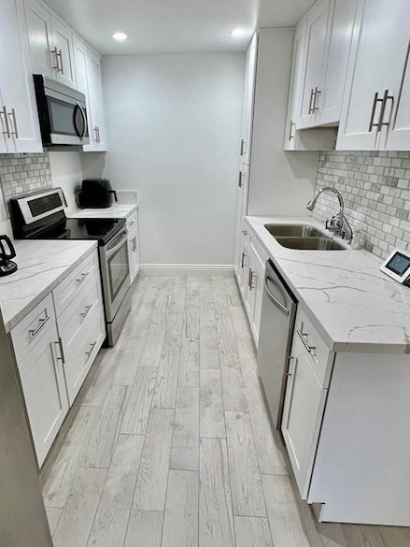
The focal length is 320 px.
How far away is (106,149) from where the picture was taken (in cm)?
353

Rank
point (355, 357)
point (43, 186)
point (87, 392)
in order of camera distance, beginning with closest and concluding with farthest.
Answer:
point (355, 357), point (87, 392), point (43, 186)

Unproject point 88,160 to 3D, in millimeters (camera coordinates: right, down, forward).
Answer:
(-1367, -1316, 3557)

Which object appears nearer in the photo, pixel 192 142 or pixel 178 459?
pixel 178 459

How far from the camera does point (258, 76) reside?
8.70ft

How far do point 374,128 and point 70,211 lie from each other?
271 centimetres

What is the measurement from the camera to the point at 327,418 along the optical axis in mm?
1222

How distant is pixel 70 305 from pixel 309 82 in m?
2.18

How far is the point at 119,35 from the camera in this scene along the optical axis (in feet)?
8.61

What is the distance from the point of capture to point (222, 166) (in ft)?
12.0

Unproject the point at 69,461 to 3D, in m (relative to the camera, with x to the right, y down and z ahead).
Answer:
(-0.72, 0.98, 1.64)

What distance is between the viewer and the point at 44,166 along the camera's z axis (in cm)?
262

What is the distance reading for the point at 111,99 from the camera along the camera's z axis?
339 cm

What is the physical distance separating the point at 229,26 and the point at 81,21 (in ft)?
3.79

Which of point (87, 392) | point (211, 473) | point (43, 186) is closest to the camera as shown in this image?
point (211, 473)

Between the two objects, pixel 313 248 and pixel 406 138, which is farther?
pixel 313 248

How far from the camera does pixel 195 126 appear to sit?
3511 mm

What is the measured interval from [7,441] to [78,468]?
39.5 inches

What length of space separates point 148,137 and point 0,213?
204cm

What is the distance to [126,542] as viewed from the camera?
1.32 m

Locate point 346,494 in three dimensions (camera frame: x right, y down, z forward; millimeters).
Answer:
(563, 892, 1371)

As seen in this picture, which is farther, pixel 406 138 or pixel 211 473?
pixel 211 473

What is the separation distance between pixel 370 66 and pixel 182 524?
219 cm
